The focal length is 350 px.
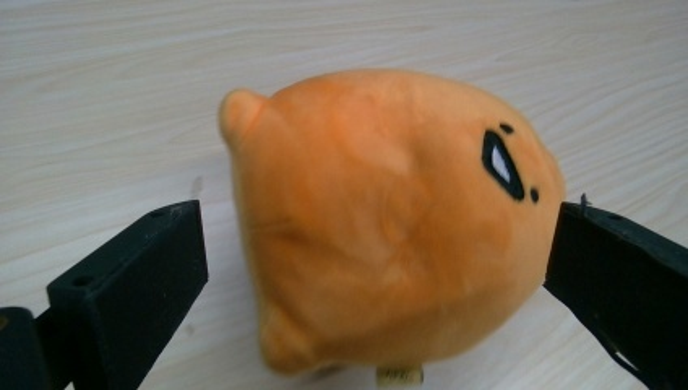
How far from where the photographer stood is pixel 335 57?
11.31 inches

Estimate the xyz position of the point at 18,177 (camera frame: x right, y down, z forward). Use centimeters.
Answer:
(-18.5, -1.0, 19.8)

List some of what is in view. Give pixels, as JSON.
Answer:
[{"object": "orange plush", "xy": [382, 220]}]

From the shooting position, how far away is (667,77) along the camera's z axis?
13.55 inches

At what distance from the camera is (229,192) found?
213 millimetres

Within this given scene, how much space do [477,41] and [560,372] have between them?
0.278 meters

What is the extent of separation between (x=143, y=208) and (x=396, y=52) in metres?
0.230

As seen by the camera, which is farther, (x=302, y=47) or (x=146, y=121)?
(x=302, y=47)

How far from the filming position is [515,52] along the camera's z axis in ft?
1.073

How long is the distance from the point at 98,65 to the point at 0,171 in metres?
0.094

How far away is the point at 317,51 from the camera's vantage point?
288mm

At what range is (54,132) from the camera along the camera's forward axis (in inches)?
8.50

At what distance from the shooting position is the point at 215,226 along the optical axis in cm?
20.1

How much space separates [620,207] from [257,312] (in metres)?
0.260

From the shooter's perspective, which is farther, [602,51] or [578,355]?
[602,51]

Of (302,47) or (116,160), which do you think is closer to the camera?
(116,160)

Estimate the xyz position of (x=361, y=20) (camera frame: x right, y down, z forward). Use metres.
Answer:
(0.015, -0.158, 0.318)

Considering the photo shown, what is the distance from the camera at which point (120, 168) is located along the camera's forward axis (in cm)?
21.0
